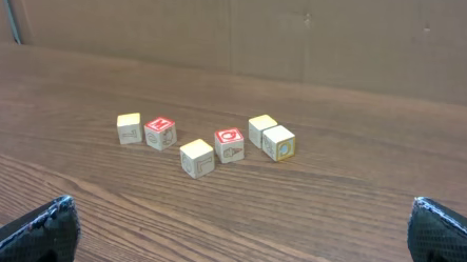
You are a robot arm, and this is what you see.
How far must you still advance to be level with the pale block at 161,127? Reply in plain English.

About 32 centimeters, forward only.

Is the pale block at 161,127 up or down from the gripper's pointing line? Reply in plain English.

Go down.

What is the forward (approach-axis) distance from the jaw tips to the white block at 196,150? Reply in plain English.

Something like 26 centimeters.

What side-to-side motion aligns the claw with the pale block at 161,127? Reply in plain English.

Something like 11 centimeters to the left.

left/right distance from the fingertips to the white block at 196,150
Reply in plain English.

Maybe 5 centimeters to the left.

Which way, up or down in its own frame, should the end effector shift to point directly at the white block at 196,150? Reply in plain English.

The gripper should go down.

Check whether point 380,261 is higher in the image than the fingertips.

No.

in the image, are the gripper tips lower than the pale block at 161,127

Yes.

